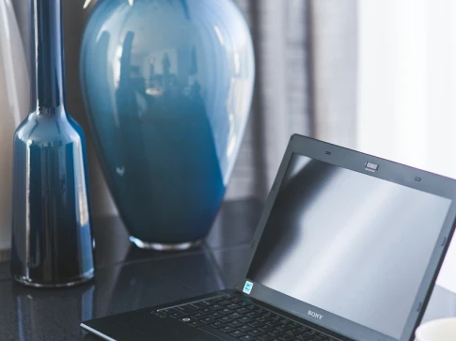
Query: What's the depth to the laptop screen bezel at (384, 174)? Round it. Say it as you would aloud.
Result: One hundred forty-three centimetres
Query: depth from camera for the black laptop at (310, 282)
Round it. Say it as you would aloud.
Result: One hundred forty-seven centimetres
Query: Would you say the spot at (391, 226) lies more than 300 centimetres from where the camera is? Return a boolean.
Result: False
